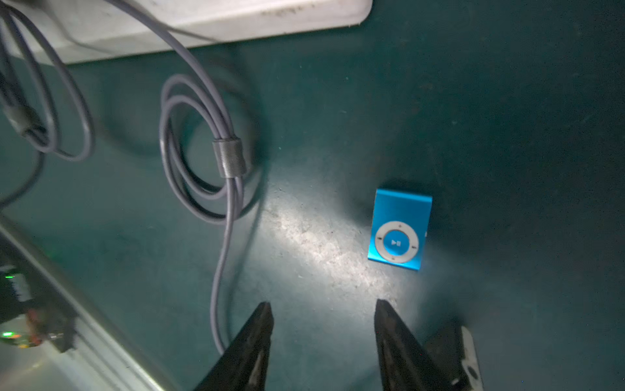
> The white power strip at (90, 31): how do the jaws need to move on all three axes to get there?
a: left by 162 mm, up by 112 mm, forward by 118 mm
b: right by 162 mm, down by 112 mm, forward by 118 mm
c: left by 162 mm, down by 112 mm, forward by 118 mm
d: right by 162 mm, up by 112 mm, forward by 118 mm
a
